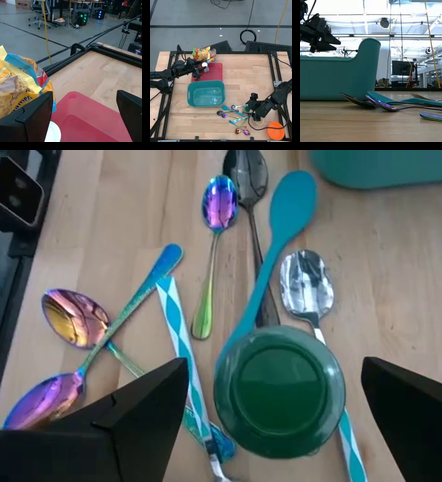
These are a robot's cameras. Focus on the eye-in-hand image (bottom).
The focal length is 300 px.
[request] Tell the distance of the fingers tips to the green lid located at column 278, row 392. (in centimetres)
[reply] approx. 1.1cm
